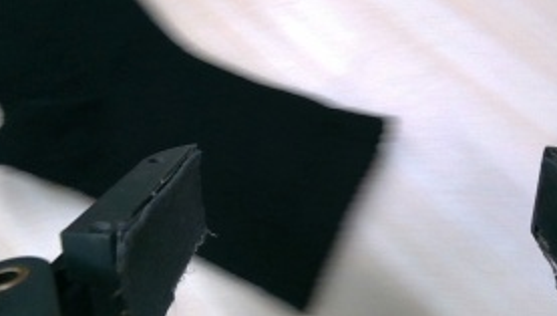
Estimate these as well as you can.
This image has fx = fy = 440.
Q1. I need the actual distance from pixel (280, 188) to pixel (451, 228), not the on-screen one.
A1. Roughly 64 mm

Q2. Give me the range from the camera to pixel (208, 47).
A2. Roughly 199 mm

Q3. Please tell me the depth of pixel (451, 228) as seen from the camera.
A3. Roughly 149 mm

